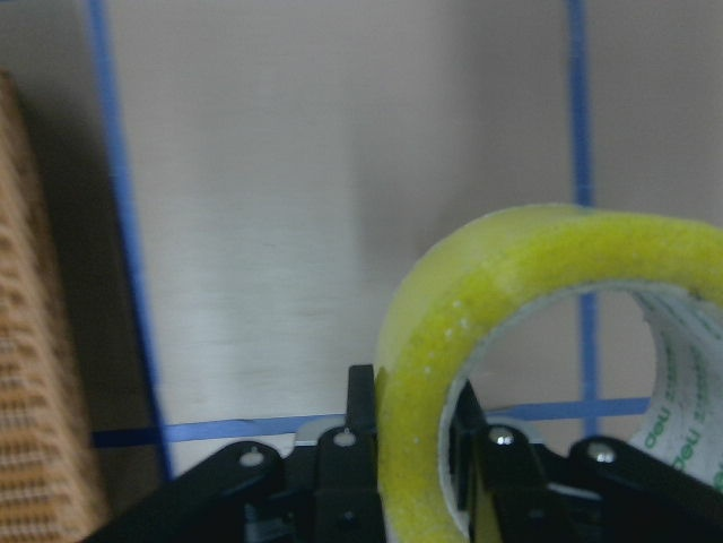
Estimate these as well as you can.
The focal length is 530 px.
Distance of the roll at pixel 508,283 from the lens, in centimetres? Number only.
11.4

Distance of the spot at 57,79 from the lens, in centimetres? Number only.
26.2

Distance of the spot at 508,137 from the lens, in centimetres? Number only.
26.8

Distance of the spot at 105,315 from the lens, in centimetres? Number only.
27.9

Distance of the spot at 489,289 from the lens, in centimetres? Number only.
11.4

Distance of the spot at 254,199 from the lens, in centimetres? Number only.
27.1

